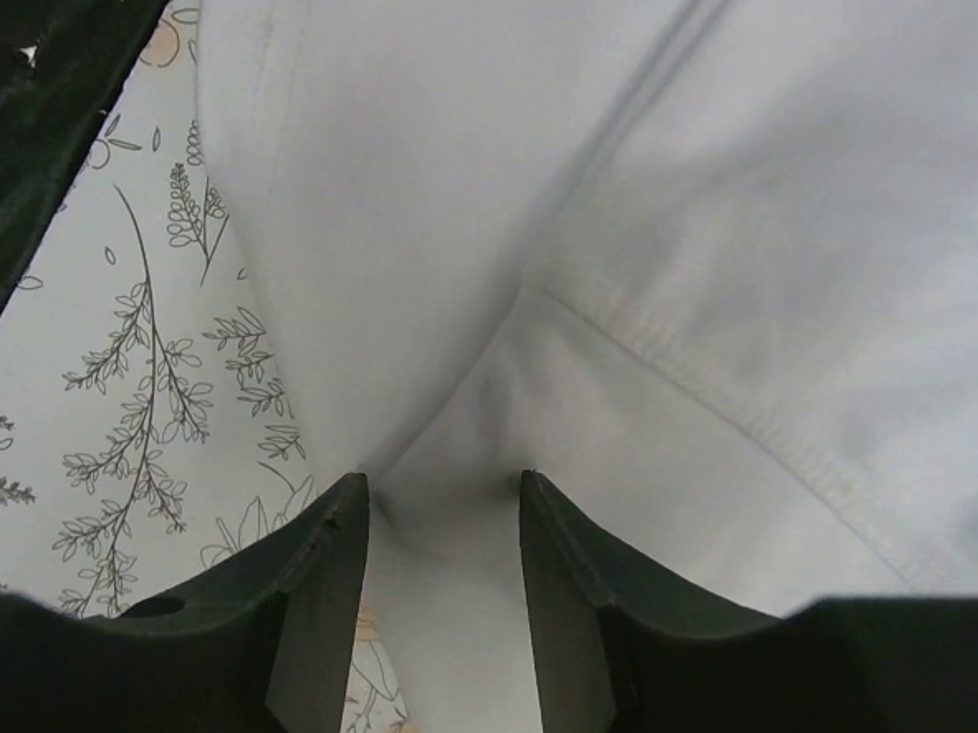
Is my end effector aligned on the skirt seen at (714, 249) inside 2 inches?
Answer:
No.
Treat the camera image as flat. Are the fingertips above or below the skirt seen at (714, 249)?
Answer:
Below.
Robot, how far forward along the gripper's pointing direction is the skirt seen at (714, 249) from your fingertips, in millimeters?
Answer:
49 millimeters.
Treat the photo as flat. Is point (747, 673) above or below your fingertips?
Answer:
Below.
